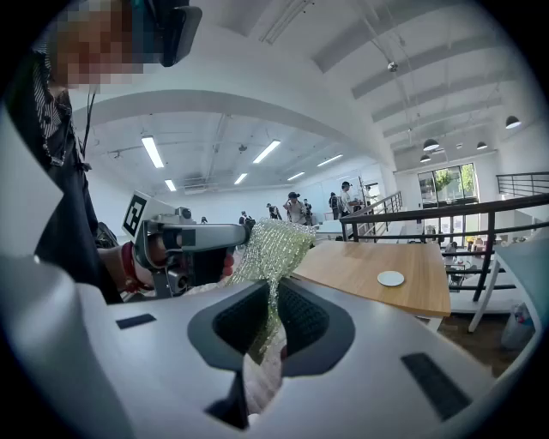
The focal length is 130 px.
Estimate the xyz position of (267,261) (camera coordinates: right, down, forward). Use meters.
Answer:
(-0.007, 0.041, 0.115)

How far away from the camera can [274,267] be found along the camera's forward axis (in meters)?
0.109

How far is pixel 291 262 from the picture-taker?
10.6 cm

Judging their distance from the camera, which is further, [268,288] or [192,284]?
[192,284]

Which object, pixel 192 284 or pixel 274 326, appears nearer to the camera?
pixel 274 326

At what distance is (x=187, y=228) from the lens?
13.2 centimetres

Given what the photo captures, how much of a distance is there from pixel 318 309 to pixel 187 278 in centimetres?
17.8

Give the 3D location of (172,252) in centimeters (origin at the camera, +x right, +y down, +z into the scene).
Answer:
(-13.1, 4.5, 13.8)

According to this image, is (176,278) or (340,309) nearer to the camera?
(340,309)

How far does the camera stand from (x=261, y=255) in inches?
4.76

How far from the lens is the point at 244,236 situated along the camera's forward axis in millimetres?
151

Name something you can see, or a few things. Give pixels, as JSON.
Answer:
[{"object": "wooden table", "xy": [343, 261]}, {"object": "plate", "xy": [391, 278]}]

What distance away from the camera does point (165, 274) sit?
14.1cm

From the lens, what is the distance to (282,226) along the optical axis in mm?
124

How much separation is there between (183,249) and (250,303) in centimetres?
10.4

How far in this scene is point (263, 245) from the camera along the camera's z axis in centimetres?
12.3

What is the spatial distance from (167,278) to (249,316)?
146mm

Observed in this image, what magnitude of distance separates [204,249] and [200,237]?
16mm
